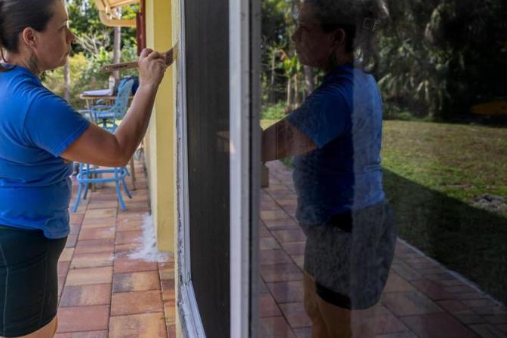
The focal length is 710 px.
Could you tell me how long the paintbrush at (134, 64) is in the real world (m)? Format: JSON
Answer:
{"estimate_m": 0.29}
